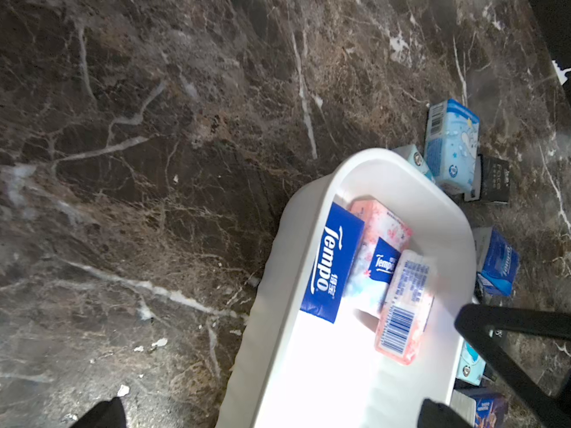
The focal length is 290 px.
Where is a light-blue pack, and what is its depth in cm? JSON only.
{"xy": [451, 146], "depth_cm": 27.1}
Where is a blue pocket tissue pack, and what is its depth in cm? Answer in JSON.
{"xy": [497, 258], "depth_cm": 32.1}
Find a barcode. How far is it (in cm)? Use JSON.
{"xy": [399, 322], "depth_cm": 21.5}
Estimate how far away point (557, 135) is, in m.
0.460
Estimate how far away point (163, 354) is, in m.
0.176
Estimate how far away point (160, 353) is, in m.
0.175
